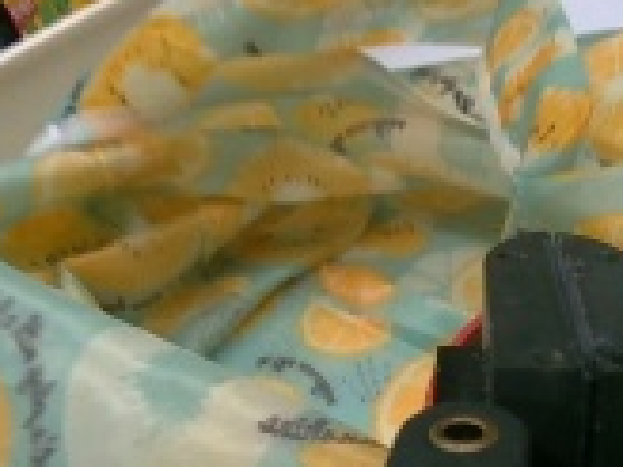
Q1. How far is the spot at pixel 374,89 from where the picture was taken?
A1. Maybe 26.1 centimeters.

Q2. What's the straight distance from the spot at pixel 74,146 over to the lemon-print fabric bag at 229,267?
A2. Approximately 6.5 centimeters.

Q3. Does this frame include the white tray?
A3. Yes

